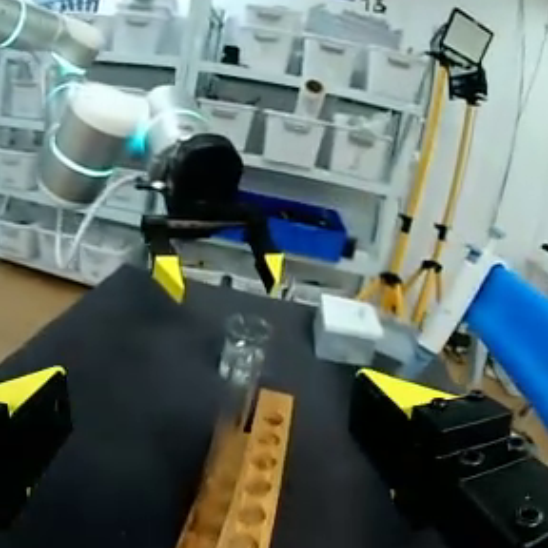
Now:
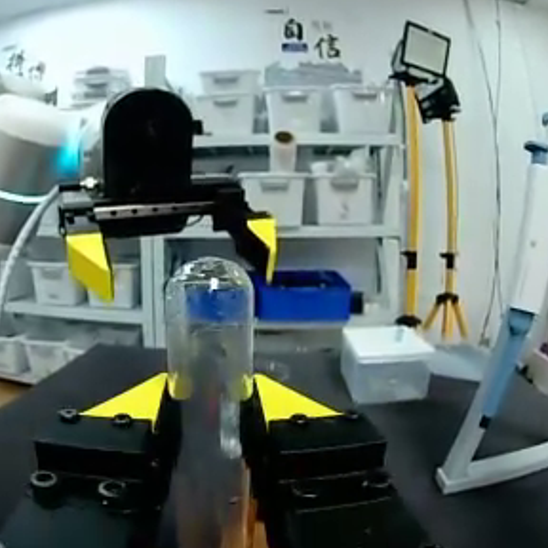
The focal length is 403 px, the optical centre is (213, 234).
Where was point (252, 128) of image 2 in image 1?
[286, 66]
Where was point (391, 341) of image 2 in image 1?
[354, 317]
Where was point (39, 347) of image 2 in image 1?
[51, 236]
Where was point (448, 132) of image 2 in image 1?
[470, 114]
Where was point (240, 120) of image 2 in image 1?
[276, 56]
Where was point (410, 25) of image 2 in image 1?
[457, 12]
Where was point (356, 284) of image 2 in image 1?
[353, 229]
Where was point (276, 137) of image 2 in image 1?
[307, 85]
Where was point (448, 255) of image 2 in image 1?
[441, 227]
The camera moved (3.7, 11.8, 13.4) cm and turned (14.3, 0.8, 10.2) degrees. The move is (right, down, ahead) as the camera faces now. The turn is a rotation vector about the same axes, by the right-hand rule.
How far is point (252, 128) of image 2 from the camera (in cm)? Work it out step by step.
In image 1: (286, 66)
Lens distortion: too large to triangulate
Estimated depth ≈ 189.1 cm
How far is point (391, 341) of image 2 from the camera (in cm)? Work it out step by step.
In image 1: (354, 317)
Lens distortion: too large to triangulate
Estimated depth ≈ 48.1 cm
